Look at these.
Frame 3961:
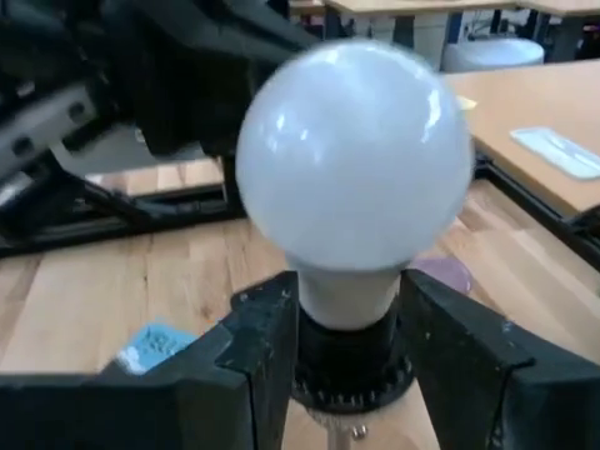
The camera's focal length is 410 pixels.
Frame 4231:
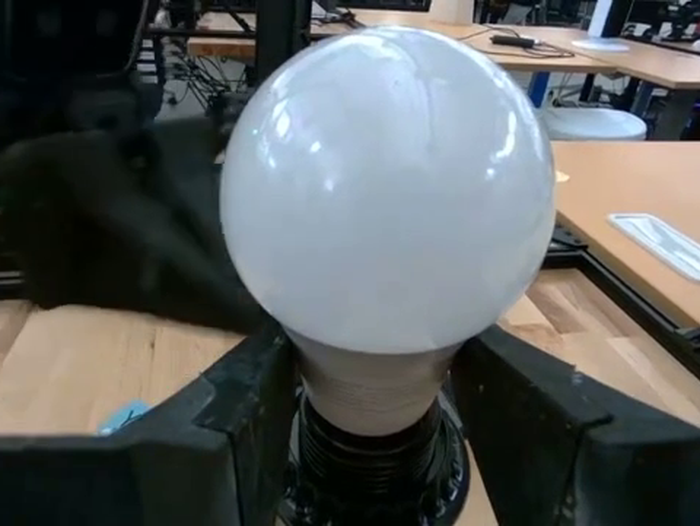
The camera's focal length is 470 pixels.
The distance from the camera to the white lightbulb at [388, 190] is 63 millimetres.
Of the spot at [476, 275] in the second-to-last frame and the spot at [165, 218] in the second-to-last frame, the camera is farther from the spot at [165, 218] in the second-to-last frame.
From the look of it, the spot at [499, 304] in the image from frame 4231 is 72 millimetres from the camera.
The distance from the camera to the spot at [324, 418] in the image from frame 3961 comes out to 120 millimetres.
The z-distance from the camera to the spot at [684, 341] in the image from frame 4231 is 452 millimetres.
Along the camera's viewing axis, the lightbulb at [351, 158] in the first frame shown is 76 millimetres out.
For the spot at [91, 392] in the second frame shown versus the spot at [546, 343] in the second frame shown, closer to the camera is the spot at [91, 392] in the second frame shown.
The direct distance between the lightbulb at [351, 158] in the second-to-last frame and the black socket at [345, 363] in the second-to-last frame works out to 64 millimetres.
